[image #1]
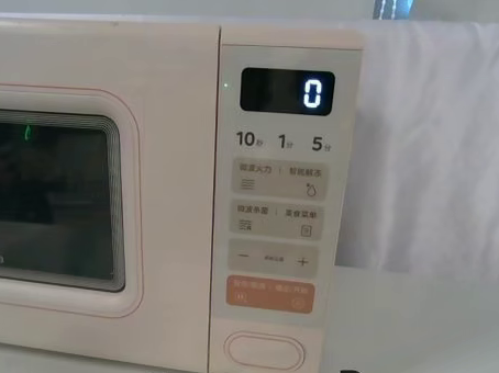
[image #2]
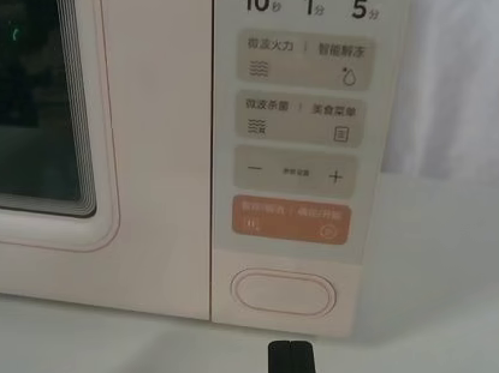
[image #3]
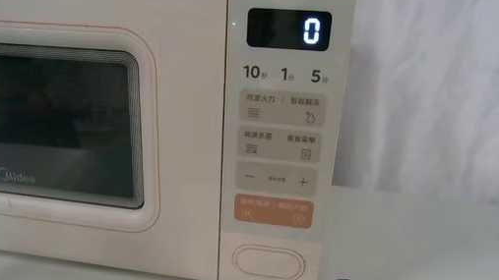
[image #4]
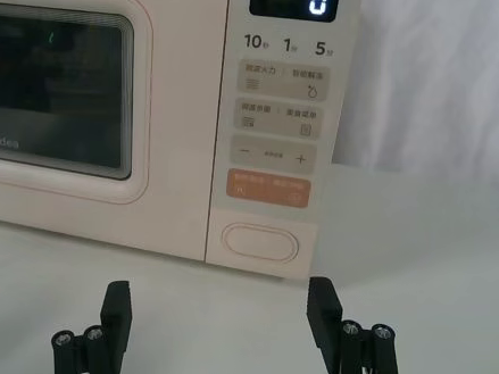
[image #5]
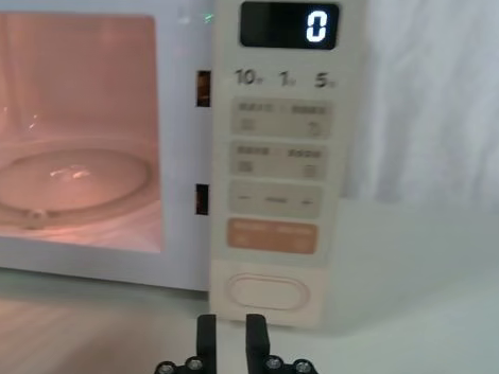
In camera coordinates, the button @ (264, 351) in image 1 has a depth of 30.3 cm.
